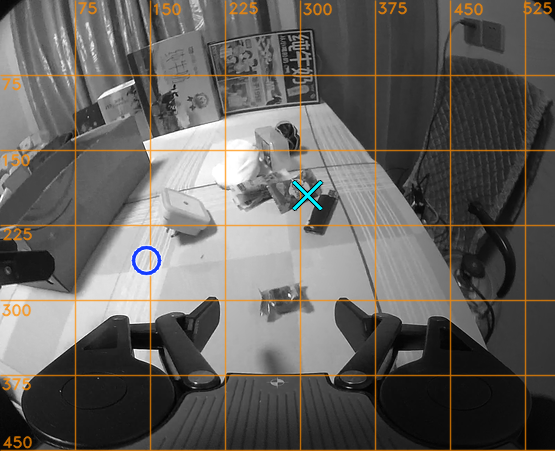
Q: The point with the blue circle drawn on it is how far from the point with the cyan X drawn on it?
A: 9in or so.
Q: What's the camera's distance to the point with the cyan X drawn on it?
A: It's about 14in away.
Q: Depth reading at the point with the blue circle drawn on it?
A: I'd estimate 12in.
